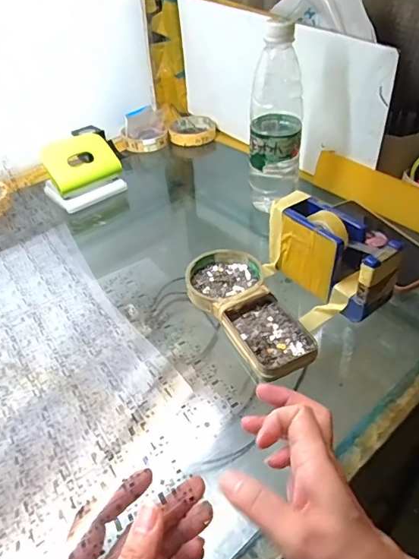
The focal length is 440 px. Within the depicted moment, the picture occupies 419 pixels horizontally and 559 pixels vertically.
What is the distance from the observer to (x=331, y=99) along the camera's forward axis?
0.590m

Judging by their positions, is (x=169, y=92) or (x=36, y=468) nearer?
(x=36, y=468)

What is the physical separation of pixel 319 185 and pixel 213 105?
0.953 feet

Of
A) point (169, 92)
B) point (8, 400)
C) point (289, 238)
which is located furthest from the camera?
point (169, 92)

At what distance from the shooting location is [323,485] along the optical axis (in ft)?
0.829

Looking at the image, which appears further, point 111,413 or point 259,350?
point 259,350

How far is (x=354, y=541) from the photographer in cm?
23.7

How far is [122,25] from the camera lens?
0.751 metres

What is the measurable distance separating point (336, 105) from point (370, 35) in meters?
0.094

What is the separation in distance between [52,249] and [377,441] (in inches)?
16.91

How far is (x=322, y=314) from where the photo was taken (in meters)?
0.460

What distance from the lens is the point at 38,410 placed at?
369 mm

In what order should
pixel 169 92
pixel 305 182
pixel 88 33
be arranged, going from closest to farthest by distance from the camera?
1. pixel 305 182
2. pixel 88 33
3. pixel 169 92

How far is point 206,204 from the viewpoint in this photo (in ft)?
3.208

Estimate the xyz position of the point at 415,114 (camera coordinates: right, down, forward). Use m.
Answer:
(0.304, -0.244, 0.643)

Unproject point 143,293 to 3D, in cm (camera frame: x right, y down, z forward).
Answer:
(-7.4, 1.6, 49.6)

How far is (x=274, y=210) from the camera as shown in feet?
1.527

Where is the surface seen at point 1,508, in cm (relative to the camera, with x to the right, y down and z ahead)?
(-13.8, 15.2, 30.0)

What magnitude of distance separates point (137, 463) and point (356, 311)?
25.5 centimetres

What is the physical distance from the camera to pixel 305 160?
67.8 centimetres

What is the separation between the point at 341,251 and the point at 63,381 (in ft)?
0.920

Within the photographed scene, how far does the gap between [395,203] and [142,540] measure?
0.501 meters

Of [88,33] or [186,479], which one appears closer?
[186,479]
